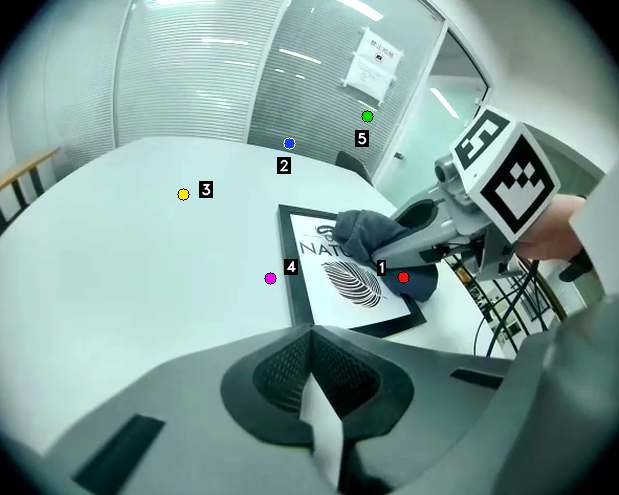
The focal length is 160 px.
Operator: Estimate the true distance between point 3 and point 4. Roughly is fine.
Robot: 8 inches
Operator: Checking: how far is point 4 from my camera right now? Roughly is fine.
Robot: 6 inches
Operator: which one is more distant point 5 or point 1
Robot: point 5
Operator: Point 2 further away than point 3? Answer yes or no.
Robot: yes
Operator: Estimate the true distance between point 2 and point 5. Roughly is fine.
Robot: 26 inches
